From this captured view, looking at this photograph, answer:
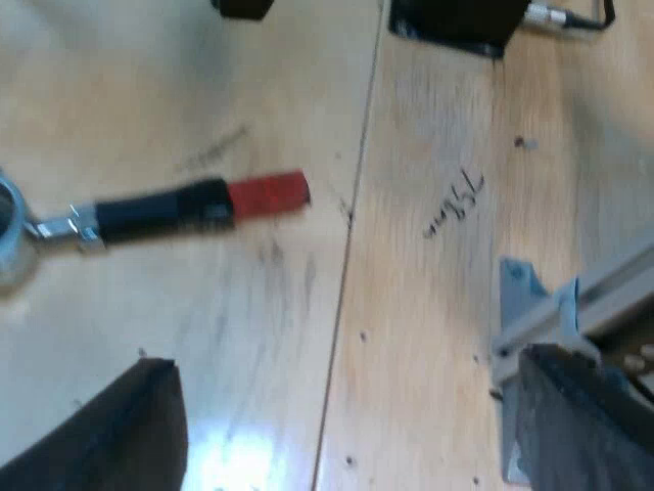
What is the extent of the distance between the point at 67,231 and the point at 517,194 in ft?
0.944

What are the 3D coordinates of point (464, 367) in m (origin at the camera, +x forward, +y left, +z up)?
(0.363, -0.075, -0.062)

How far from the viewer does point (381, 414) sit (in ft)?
1.115

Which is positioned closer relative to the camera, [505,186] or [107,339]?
[107,339]

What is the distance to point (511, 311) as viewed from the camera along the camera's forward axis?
382mm

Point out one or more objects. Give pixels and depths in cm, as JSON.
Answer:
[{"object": "wooden table", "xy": [439, 339], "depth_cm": 36.8}, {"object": "holder", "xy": [165, 210], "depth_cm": 34.2}]

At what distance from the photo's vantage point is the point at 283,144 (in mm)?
408

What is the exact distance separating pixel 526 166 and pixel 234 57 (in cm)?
22.0

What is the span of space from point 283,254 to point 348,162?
0.277 feet

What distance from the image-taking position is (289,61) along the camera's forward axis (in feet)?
1.450

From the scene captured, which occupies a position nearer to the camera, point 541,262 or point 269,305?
point 269,305

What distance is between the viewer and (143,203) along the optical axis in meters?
0.343

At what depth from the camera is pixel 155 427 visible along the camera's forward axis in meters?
0.103

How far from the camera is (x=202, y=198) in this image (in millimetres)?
348

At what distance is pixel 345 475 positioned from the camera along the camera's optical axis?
1.055 ft

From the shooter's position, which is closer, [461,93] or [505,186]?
[505,186]

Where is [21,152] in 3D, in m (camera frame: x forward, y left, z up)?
(0.366, 0.184, 0.063)

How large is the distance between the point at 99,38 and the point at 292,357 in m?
0.253
